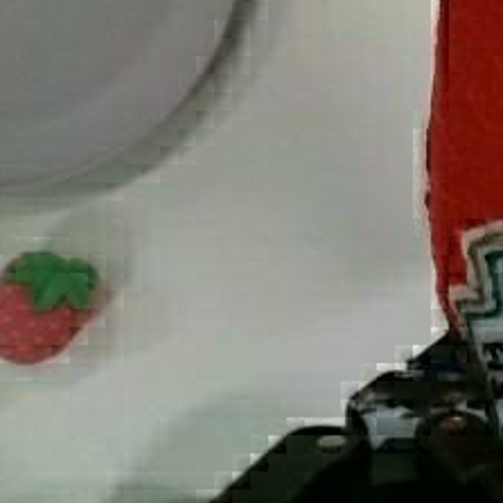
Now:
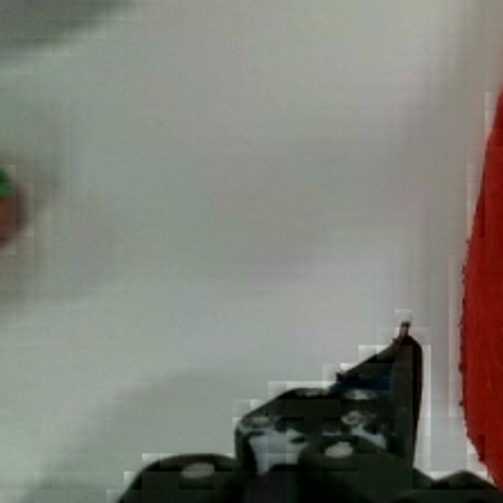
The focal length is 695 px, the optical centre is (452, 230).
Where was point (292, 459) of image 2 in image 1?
on the gripper
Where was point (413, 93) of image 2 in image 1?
hidden
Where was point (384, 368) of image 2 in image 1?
on the gripper
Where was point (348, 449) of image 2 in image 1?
on the gripper
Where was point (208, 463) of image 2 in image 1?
on the gripper
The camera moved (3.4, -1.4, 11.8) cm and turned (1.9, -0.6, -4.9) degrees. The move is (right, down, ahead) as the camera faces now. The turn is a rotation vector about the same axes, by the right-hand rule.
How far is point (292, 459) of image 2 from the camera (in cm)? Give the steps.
Match in image 1: it moves with the camera, so can't triangulate
Estimated depth: about 10.6 cm
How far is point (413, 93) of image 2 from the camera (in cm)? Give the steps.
Match in image 1: hidden, so can't triangulate
Estimated depth: about 21.9 cm
